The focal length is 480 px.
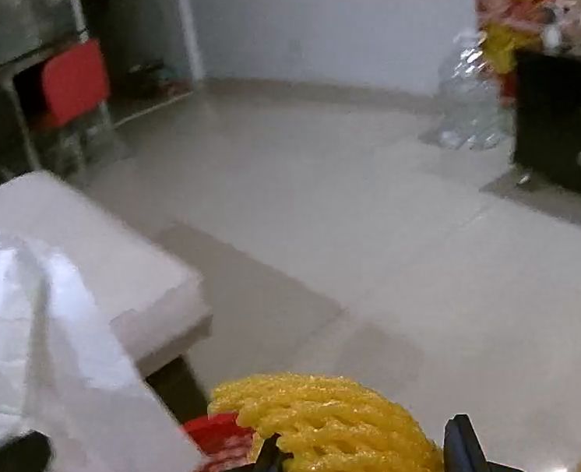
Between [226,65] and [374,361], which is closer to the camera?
[374,361]

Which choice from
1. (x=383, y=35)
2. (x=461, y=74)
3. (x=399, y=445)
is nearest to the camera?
(x=399, y=445)

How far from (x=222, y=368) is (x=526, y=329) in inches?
24.33

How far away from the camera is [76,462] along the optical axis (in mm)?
171

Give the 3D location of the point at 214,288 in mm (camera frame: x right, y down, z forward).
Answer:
(-194, 129, 1207)

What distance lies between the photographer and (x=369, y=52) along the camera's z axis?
218.7 centimetres

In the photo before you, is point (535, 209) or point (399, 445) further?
point (535, 209)

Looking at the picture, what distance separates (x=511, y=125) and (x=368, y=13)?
2.873 feet

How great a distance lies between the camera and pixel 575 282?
930 millimetres

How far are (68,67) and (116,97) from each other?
2.31 metres

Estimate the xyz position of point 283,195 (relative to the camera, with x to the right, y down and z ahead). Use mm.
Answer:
(-26, -132, 1586)

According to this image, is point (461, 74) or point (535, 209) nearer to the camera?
point (535, 209)

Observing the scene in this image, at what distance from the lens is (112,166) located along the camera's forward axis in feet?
7.91

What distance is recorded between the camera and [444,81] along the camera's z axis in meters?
1.61

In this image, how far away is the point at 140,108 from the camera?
355.8cm

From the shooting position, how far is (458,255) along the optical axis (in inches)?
43.34

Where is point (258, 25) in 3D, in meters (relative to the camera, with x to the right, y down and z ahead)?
(-0.232, -1.302, 2.769)

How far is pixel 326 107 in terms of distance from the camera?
7.725 ft

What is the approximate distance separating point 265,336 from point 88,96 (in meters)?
1.73

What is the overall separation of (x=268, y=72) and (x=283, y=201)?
1655 millimetres

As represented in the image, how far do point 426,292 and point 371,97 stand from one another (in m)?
1.52

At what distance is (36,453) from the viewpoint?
6.18 inches

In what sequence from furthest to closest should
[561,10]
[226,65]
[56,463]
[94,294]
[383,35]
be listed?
1. [226,65]
2. [383,35]
3. [561,10]
4. [94,294]
5. [56,463]
